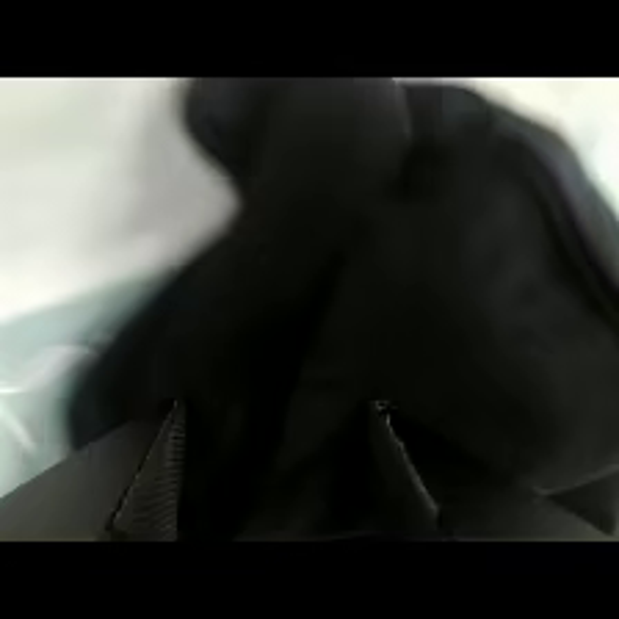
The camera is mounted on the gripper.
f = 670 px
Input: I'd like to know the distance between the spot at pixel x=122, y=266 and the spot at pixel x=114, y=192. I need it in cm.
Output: 2.3 cm
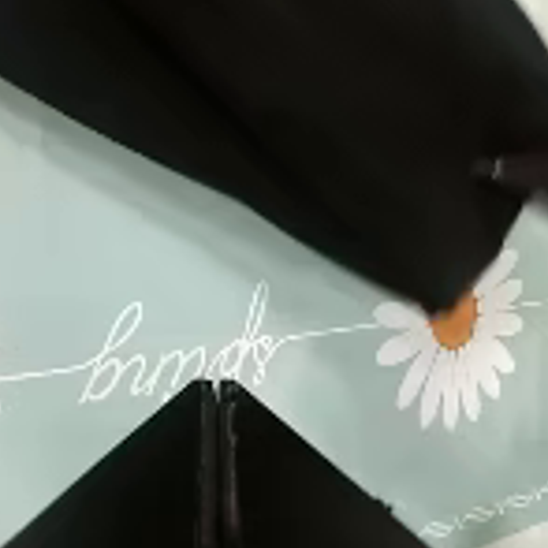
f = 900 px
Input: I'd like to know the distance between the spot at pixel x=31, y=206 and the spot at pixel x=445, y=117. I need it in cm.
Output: 21.1 cm
